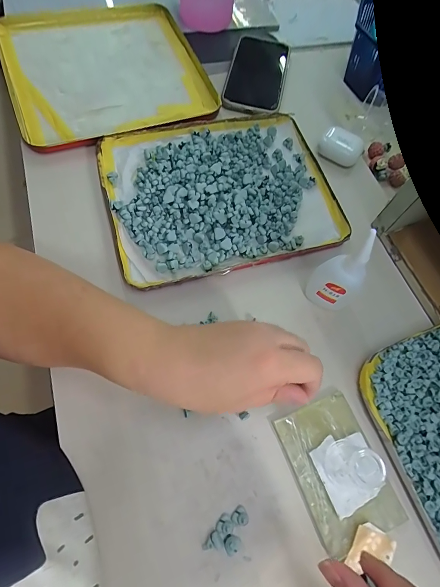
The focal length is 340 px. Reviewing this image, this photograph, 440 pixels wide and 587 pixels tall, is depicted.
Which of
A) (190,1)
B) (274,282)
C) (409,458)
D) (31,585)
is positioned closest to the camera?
(31,585)

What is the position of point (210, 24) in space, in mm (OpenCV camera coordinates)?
(-14, -412, 517)

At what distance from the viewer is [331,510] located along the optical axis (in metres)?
0.264

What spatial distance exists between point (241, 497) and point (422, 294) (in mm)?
265

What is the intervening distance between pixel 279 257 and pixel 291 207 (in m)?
0.066

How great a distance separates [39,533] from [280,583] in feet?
0.563

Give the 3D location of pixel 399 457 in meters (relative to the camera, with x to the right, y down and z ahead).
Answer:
(0.148, 0.136, 0.278)

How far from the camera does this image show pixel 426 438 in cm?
28.3

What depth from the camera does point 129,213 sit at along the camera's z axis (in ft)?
1.160

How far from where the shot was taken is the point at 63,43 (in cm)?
49.1

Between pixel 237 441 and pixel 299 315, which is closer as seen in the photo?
pixel 237 441

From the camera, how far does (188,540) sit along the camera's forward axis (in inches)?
9.89

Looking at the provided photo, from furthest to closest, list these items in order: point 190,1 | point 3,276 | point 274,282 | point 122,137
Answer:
point 190,1 > point 122,137 > point 274,282 > point 3,276

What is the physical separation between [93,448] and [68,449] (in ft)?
0.062

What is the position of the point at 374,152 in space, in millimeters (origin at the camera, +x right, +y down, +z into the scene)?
(203, -185, 441)

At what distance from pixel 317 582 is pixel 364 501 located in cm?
6.7

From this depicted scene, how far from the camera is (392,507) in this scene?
270 mm

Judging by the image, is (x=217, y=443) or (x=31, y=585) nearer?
(x=31, y=585)

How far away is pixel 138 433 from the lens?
277 millimetres

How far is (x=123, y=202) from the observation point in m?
0.356

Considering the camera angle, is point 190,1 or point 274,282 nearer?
point 274,282

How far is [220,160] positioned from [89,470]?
33.1cm

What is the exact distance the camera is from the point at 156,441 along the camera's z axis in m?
0.277
